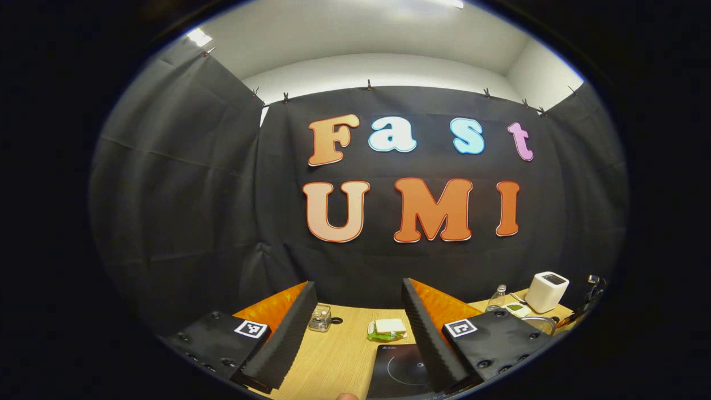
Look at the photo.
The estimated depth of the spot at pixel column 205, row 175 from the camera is 53 centimeters.
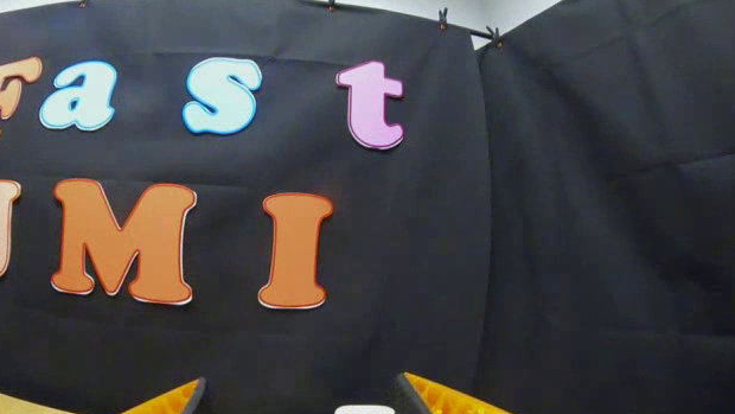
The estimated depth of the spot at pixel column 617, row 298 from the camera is 69 centimeters.
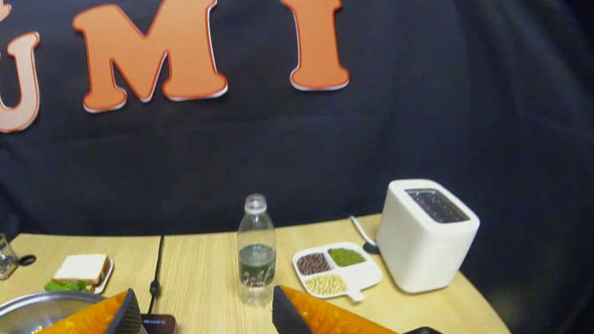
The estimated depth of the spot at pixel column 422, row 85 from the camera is 77 centimeters.
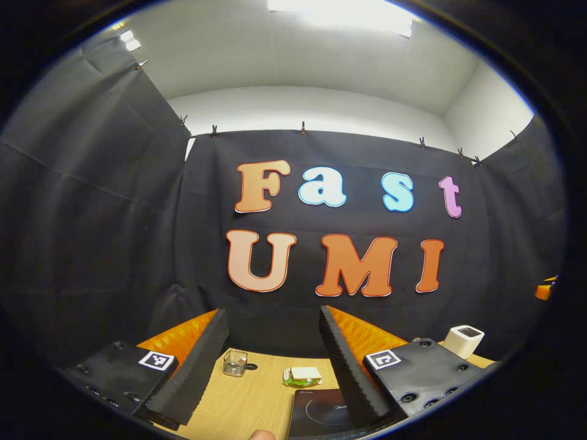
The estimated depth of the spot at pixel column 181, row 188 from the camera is 95 centimeters.
